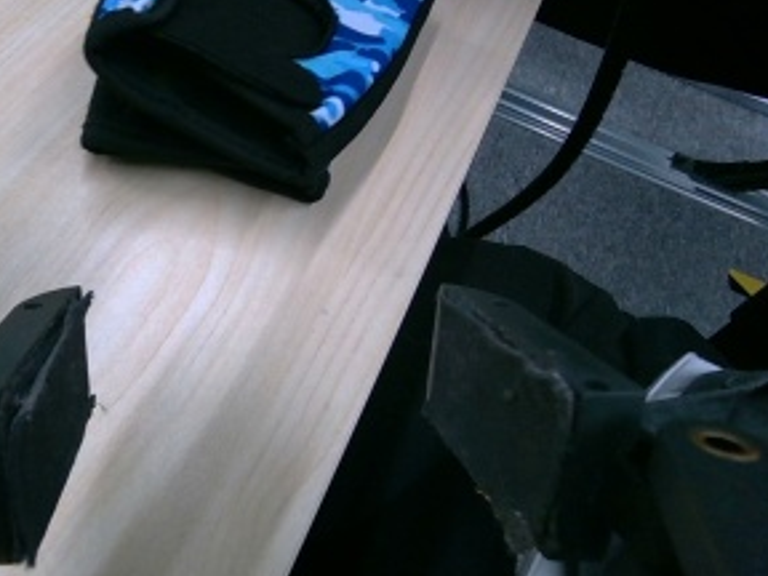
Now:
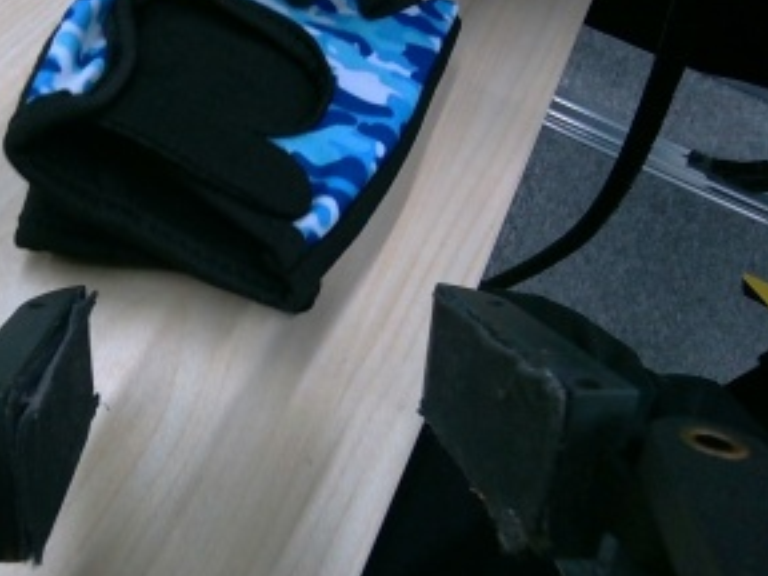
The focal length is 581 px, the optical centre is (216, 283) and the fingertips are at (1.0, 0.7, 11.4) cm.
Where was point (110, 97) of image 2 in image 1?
[163, 16]
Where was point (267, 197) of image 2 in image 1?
[287, 91]
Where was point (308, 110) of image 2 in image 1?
[315, 41]
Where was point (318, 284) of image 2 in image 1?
[328, 171]
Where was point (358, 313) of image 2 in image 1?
[361, 205]
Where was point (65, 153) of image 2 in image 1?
[128, 58]
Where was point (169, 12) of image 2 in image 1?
out of view
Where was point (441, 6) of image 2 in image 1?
out of view
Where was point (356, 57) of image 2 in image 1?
[354, 1]
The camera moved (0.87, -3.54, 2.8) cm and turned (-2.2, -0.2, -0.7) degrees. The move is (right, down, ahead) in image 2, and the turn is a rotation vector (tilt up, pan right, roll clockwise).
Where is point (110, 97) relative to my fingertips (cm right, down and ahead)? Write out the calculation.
Match in image 1: (163, 16)
Lens distortion: small
Without the rotation = (163, 16) rotated by (2.2, 0.2, 0.7) degrees = (168, -12)
Disparity in y = -12 - 97 = -109 px
Pixels from centre = -12 - 283 = -295 px
Depth = (focal length * move down - pixels from centre * move ahead) / disparity = (581 * (-3.54) - (-295) * 2.8) / (-109) = (-2056.74 - (-826)) / (-109) = -1230.74 / (-109) = 11.3 cm
Right of the camera = (x - centre x) * depth / focal length = (110 - 216) * 11.3 / 581 = -2.1 cm
Down from the camera = (y - centre y) * depth / focal length = (97 - 283) * 11.3 / 581 = -3.6 cm
From the fingertips = (right, down, depth) - fingertips = (-2.1, -3.6, 11.3) - (1.0, 0.7, 11.4) = (-3.1, -4.3, -0.1) cm
Between the fingers? no
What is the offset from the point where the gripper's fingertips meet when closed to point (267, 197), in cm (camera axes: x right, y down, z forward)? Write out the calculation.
Match in image 1: (287, 91)
Lens distortion: small
Without the rotation = (287, 91) rotated by (2.2, 0.2, 0.7) degrees = (293, 67)
Disparity in y = 67 - 197 = -130 px
Pixels from centre = 67 - 283 = -216 px
Depth = (focal length * move down - pixels from centre * move ahead) / disparity = (581 * (-3.54) - (-216) * 2.8) / (-130) = (-2056.74 - (-604.8)) / (-130) = -1451.94 / (-130) = 11.2 cm
Right of the camera = (x - centre x) * depth / focal length = (267 - 216) * 11.2 / 581 = 1.0 cm
Down from the camera = (y - centre y) * depth / focal length = (197 - 283) * 11.2 / 581 = -1.7 cm
From the fingertips = (right, down, depth) - fingertips = (1.0, -1.7, 11.2) - (1.0, 0.7, 11.4) = (0.0, -2.4, -0.2) cm
Between the fingers? no
